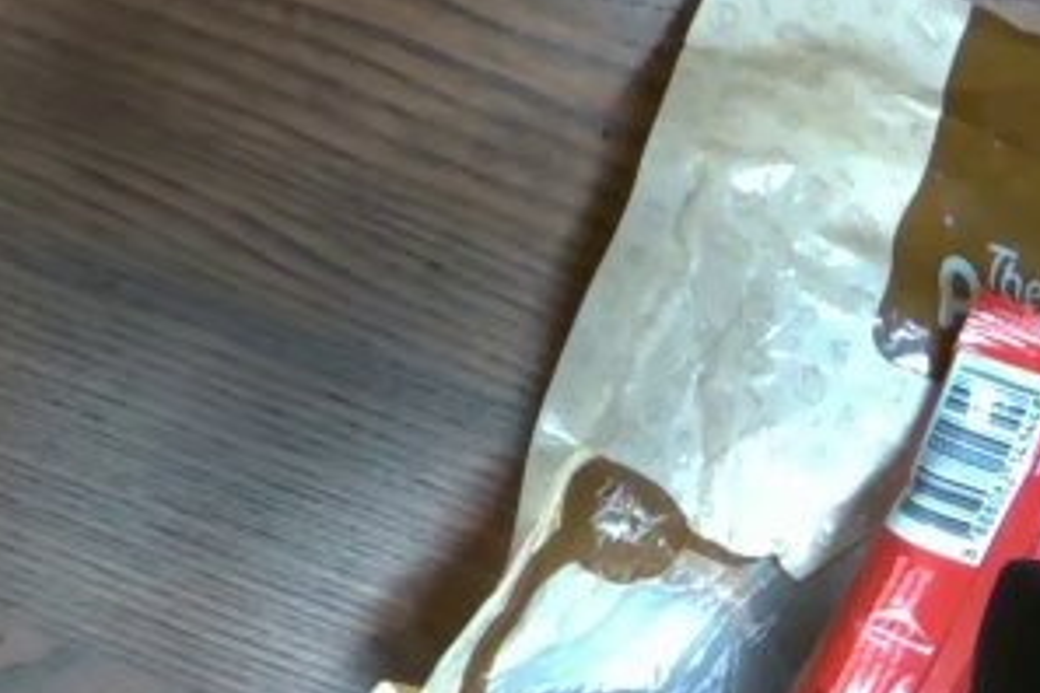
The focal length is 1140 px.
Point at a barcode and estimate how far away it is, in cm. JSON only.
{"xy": [992, 414], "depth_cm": 17.7}
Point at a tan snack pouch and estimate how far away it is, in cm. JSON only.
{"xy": [905, 155], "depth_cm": 19.3}
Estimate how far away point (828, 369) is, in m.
0.19
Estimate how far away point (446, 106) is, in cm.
21.0
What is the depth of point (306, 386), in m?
0.23
